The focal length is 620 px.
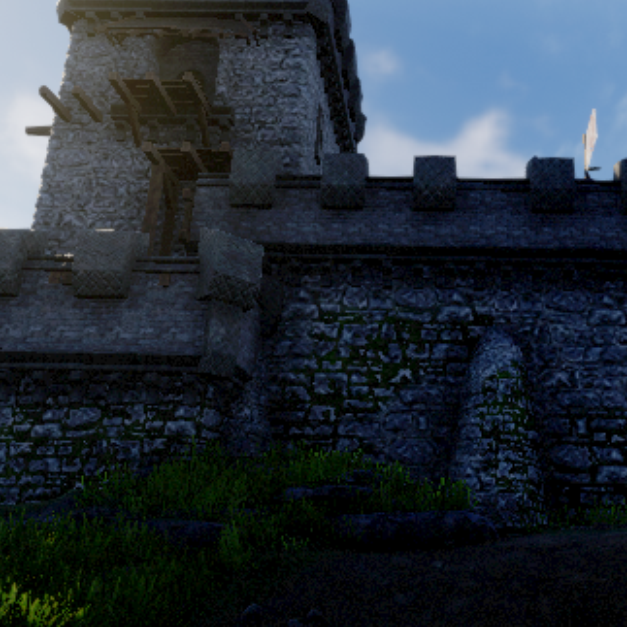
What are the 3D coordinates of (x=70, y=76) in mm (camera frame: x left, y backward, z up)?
(9264, -27665, 9253)

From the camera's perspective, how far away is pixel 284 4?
26632 millimetres

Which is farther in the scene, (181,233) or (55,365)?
(181,233)

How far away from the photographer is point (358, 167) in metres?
20.8

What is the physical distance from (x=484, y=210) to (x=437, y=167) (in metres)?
2.05

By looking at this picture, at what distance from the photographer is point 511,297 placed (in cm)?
1944

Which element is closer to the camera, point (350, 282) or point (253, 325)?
point (253, 325)

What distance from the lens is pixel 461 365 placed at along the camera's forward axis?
1901 cm

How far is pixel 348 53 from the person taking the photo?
1233 inches

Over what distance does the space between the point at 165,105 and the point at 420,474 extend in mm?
16632

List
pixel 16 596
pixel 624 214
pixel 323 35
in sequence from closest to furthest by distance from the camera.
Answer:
1. pixel 16 596
2. pixel 624 214
3. pixel 323 35

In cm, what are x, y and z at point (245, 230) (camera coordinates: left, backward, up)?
(204, -2137, 267)

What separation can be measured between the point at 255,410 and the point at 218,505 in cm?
581

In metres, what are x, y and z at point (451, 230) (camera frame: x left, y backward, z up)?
(-4.57, -20.08, 2.71)

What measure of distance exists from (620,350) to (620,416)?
2125mm

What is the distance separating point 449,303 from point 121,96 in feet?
47.3

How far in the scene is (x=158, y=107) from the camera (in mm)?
25866

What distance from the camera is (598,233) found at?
1912 cm

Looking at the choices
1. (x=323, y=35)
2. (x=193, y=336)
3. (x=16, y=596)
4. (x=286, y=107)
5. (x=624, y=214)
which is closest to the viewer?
(x=16, y=596)

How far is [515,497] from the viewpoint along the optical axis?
15.7 m

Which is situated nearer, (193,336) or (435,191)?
(193,336)

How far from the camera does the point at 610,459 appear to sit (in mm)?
17187

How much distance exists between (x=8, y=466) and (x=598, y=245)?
18127mm
